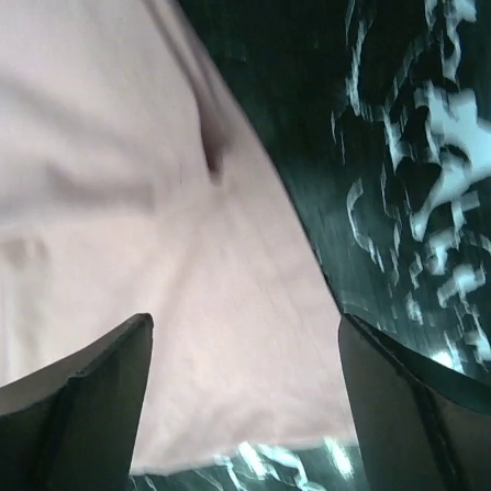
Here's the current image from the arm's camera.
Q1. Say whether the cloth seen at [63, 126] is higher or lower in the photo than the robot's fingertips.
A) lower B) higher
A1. B) higher

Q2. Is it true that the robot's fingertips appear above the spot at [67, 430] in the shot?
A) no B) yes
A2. B) yes

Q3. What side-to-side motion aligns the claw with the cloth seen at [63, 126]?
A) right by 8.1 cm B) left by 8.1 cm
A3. B) left by 8.1 cm

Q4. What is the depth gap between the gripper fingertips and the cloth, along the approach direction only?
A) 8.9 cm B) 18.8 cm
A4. A) 8.9 cm

